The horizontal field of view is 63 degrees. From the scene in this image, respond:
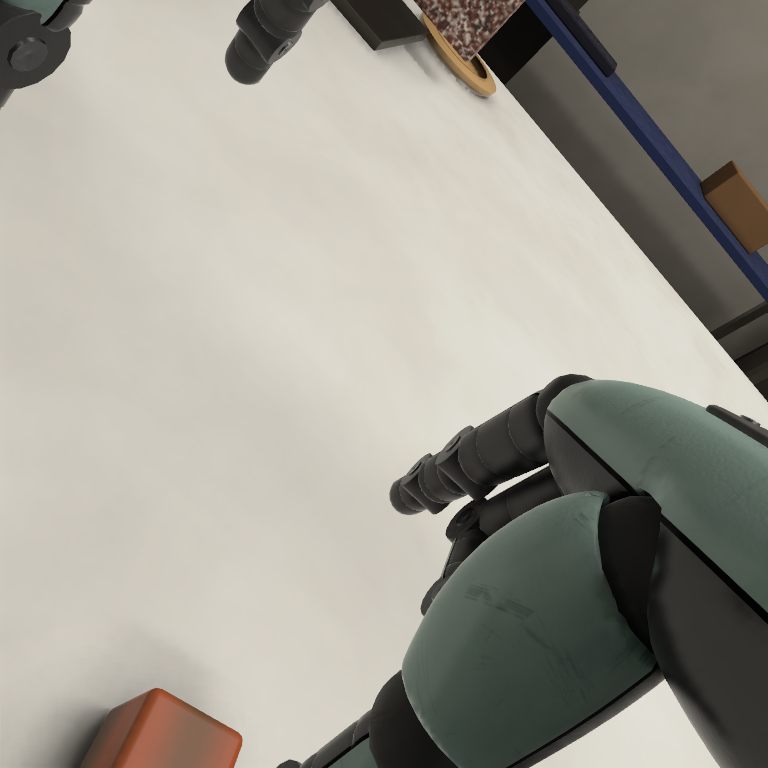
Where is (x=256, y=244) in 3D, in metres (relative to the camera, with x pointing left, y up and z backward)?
(0.101, 0.111, -0.497)

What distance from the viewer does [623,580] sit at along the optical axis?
2.81 inches

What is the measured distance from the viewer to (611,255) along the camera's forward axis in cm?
124.4

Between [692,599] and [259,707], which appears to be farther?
[259,707]

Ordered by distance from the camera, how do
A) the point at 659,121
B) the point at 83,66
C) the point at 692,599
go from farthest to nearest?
the point at 659,121 → the point at 83,66 → the point at 692,599

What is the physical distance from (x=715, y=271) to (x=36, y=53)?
4.588 metres

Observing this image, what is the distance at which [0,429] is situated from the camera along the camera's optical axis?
294 millimetres

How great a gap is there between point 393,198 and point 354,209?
9.1cm

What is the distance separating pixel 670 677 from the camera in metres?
0.064

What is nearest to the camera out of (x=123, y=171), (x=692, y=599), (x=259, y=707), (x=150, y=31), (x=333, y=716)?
(x=692, y=599)

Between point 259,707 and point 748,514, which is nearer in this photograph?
point 748,514

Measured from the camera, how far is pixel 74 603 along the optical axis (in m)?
0.278

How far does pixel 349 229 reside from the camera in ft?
1.992

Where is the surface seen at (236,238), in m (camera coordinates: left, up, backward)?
(0.114, 0.113, -0.484)

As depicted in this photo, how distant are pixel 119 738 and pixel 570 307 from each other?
821mm

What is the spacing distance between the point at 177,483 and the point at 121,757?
145 millimetres

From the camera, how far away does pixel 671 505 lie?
0.233 ft

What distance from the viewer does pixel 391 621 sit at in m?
0.393

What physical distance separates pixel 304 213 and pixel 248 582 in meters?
0.348

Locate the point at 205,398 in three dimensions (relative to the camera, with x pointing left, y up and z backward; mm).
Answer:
(110, -9, -385)

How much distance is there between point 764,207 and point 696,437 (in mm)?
3482

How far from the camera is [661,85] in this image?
3.647 m

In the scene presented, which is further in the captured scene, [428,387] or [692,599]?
[428,387]
